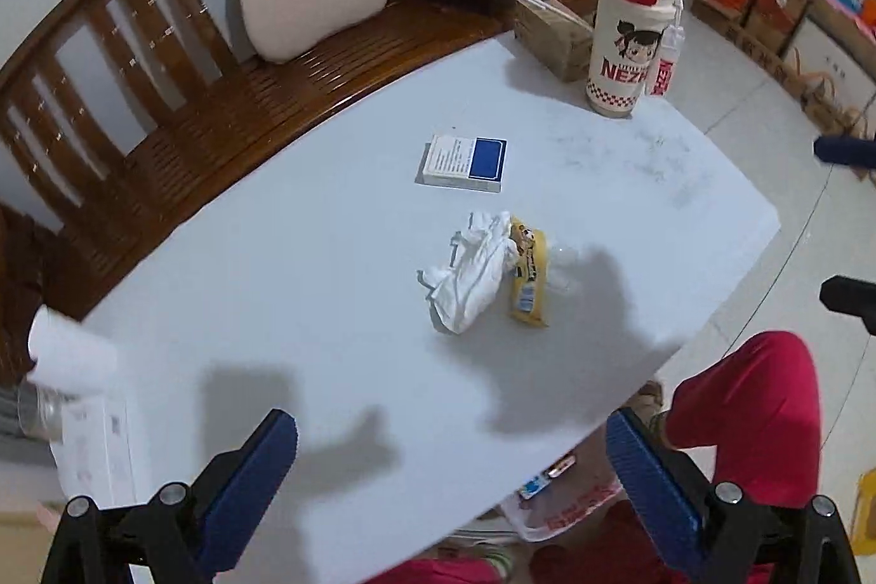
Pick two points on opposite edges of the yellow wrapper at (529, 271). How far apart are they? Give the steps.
Physical size ≈ 9.0 cm
Edges: (529, 228), (529, 325)
Size in the image = 325 - 228 = 97 px
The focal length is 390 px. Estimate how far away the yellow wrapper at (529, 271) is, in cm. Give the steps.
Distance = focal length × physical size / size in the image = 390 × 9.0 / 97 = 36.2 cm
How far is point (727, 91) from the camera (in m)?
1.136
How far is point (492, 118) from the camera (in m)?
0.441
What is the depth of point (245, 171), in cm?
74.3
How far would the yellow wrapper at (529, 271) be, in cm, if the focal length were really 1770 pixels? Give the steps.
Distance = focal length × physical size / size in the image = 1770 × 9.0 / 97 = 164.2 cm
